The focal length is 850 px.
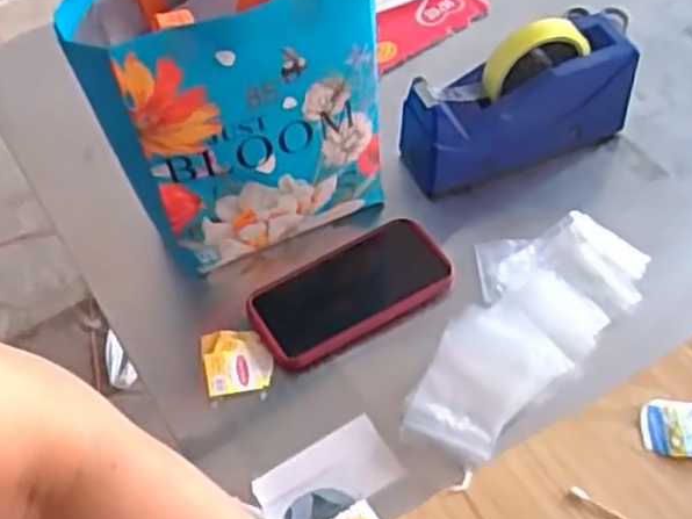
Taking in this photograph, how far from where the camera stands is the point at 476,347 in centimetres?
67.9

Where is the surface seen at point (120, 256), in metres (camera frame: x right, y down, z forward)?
(-0.228, -0.004, 0.843)

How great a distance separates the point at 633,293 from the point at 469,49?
14.83 inches

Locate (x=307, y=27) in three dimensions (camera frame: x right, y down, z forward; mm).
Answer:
(-29, -169, 624)

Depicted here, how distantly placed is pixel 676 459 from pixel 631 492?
4.2 centimetres

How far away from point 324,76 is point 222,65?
8.7cm

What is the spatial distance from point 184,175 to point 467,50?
0.43 meters

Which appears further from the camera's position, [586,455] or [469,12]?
[469,12]

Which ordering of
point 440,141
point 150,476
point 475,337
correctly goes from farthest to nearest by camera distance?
point 440,141
point 475,337
point 150,476

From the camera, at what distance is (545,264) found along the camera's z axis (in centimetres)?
74.1

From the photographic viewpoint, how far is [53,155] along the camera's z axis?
0.84 m

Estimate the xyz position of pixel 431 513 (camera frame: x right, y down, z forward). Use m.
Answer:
(0.055, 0.166, 0.559)

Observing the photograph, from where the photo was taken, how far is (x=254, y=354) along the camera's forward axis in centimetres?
72.0

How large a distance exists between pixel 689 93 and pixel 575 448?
0.48 meters

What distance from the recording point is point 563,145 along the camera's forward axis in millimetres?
824

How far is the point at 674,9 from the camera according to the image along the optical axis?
0.96 metres

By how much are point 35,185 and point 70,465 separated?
59.3cm

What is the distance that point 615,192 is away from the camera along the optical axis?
0.83 m

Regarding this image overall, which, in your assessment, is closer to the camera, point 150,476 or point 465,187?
point 150,476

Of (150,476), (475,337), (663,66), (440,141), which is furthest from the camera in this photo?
(663,66)

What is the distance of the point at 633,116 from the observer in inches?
34.48

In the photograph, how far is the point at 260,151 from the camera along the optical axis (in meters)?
0.68

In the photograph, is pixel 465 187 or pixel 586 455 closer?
pixel 586 455
